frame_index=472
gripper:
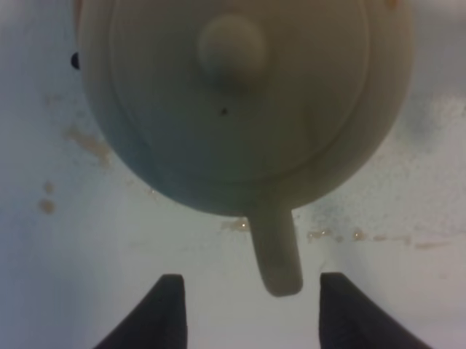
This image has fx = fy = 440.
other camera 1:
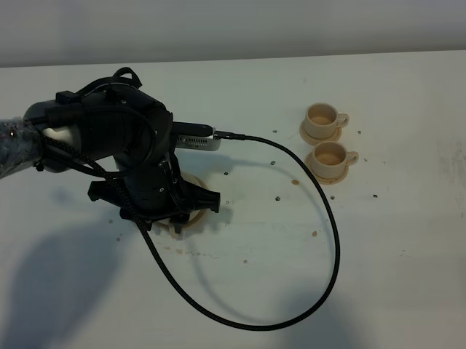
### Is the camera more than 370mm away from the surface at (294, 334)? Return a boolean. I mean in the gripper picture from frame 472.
False

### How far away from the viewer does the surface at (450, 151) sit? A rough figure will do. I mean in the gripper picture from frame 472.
166mm.

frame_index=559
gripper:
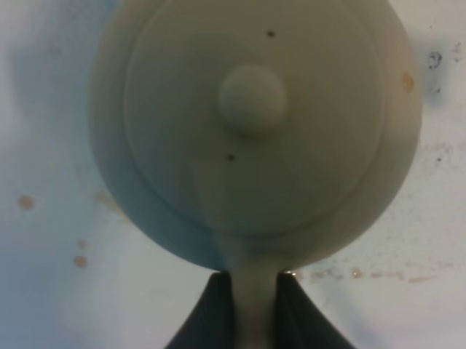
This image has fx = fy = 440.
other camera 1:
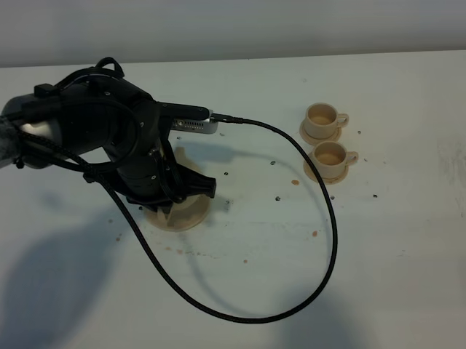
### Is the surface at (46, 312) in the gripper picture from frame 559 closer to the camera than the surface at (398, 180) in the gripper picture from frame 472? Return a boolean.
False

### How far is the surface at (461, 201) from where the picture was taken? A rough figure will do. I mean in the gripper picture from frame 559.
193mm.

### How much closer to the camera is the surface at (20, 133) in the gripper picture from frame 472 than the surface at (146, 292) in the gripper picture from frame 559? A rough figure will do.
38mm.

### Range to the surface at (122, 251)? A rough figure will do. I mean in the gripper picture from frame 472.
190mm.

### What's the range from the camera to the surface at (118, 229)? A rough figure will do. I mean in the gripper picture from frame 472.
186mm.

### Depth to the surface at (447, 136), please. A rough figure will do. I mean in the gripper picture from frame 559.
186mm.

